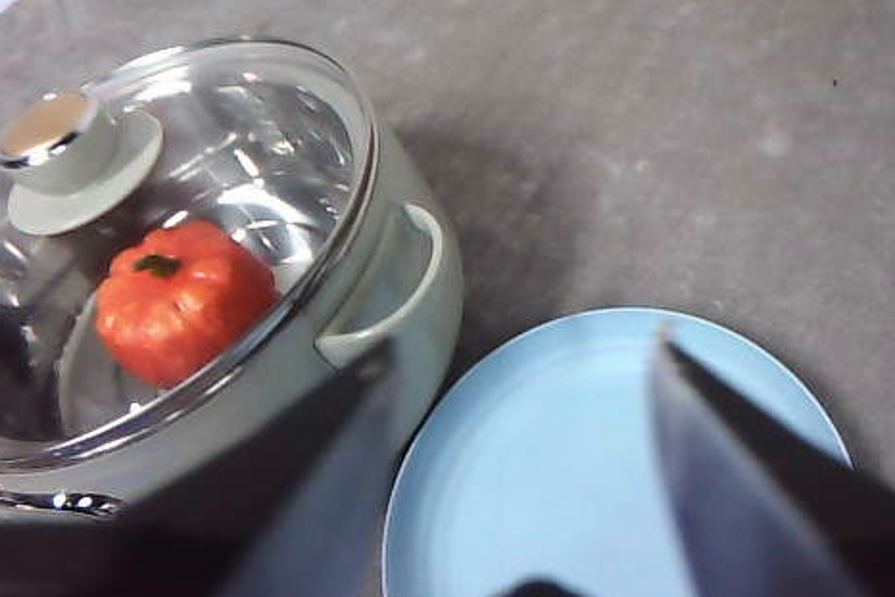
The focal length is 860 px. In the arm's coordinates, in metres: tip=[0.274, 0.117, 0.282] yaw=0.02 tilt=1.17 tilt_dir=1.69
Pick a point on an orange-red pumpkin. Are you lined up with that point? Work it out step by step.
Orange-red pumpkin: at (179, 302)
Where the gripper would land, going straight down: below the picture
Gap right in the picture ≈ -0.196 m
Gap up in the picture ≈ 0.165 m
Picture right, in the arm's axes = (cos(yaw), sin(yaw)) = (cos(0.02), sin(0.02)) = (1.000, 0.020)
Picture up, in the arm's axes = (-sin(yaw), cos(yaw)) = (-0.020, 1.000)
Move = gap right · picture right + gap up · picture up = -0.196 · (1.000, 0.020) + 0.165 · (-0.020, 1.000) = (-0.199, 0.161) m
Target = tip + move = (0.274, 0.117) + (-0.199, 0.161) = (0.075, 0.278) m
Length of the move = √((-0.199)² + 0.161²) = 0.256 m
Lined up (within 0.02 m)? 0.256 ≥ 0.02, so no
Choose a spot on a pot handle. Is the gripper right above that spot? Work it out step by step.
Pot handle: at (388, 288)
Where the gripper would land, going straight down: below the picture
Gap right in the picture ≈ -0.094 m
Gap up in the picture ≈ 0.152 m
Picture right, in the arm's axes = (cos(yaw), sin(yaw)) = (cos(0.02), sin(0.02)) = (1.000, 0.020)
Picture up, in the arm's axes = (-sin(yaw), cos(yaw)) = (-0.020, 1.000)
Move = gap right · picture right + gap up · picture up = -0.094 · (1.000, 0.020) + 0.152 · (-0.020, 1.000) = (-0.097, 0.150) m
Target = tip + move = (0.274, 0.117) + (-0.097, 0.150) = (0.177, 0.267) m
Length of the move = √((-0.097)² + 0.150²) = 0.179 m
Lined up (within 0.02 m)? 0.179 ≥ 0.02, so no
